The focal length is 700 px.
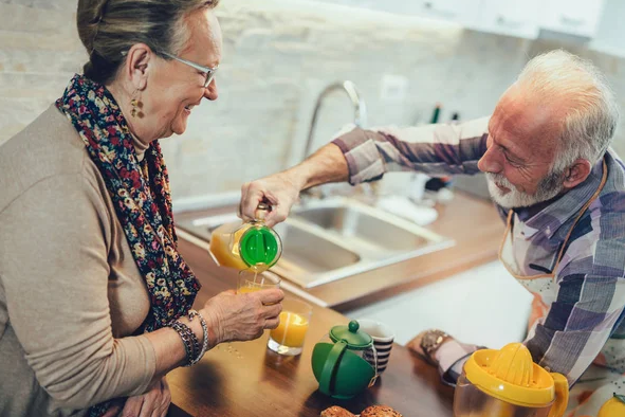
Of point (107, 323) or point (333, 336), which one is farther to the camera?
point (333, 336)

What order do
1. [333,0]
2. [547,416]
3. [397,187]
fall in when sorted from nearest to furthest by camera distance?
[547,416] < [333,0] < [397,187]

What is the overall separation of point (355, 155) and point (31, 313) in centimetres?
101

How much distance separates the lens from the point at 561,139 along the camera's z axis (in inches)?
56.2

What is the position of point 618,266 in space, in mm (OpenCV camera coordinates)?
(602, 113, 1383)

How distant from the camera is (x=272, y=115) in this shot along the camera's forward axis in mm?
2451

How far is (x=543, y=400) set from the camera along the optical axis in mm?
1232

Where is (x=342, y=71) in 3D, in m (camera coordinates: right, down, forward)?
(0.11, -0.52, 2.68)

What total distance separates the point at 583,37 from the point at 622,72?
2.18 feet

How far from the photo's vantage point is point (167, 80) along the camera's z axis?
3.80 ft

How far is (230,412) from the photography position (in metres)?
1.26

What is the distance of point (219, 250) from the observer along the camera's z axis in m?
1.60

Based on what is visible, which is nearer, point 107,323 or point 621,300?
point 107,323

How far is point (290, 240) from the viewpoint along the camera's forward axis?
8.00 feet

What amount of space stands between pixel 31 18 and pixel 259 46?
2.71 feet

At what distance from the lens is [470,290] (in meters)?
2.46

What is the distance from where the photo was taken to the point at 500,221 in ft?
9.89

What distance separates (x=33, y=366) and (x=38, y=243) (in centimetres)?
20

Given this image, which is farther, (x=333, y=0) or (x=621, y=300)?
(x=333, y=0)

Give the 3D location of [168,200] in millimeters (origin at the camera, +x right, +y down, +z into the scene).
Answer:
(-283, -16, 1381)

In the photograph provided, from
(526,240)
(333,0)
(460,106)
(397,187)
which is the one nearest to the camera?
(526,240)

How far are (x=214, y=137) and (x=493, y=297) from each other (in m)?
1.18

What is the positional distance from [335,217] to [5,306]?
1.73m
